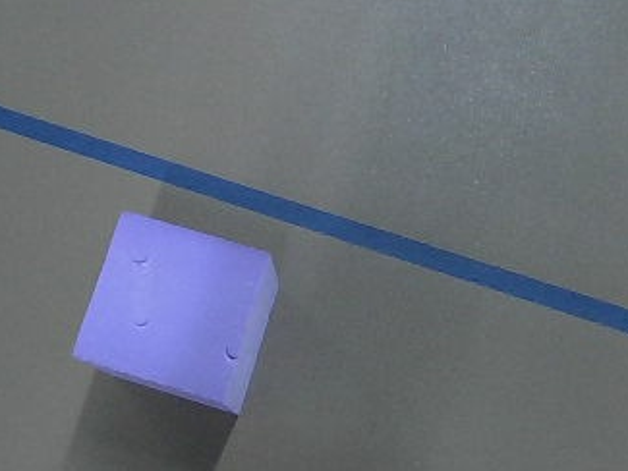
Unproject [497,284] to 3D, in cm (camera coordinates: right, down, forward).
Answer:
(8.1, 2.2, 39.7)

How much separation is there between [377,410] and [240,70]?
170 mm

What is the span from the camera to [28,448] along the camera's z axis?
1.247 feet

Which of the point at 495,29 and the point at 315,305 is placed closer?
the point at 315,305

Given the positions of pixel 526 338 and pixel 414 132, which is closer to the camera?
pixel 526 338

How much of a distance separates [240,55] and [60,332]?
15.4 centimetres

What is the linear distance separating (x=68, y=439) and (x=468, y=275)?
191 millimetres

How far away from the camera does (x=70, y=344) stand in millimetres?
392

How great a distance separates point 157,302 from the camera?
335 millimetres

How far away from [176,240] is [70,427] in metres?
0.107

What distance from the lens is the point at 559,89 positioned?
1.377 feet

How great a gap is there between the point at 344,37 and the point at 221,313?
162 millimetres

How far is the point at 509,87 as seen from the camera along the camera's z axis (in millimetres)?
420

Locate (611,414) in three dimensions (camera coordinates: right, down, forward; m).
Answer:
(0.127, 0.076, 0.381)

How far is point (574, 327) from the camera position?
39.1cm

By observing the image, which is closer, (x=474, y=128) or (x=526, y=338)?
(x=526, y=338)

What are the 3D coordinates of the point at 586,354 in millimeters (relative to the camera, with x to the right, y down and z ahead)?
(117, 52, 388)

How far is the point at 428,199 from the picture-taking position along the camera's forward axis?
1.336ft

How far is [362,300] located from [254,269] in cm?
7.5

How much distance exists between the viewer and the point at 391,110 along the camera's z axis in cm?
41.8

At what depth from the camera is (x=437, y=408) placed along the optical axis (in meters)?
0.383
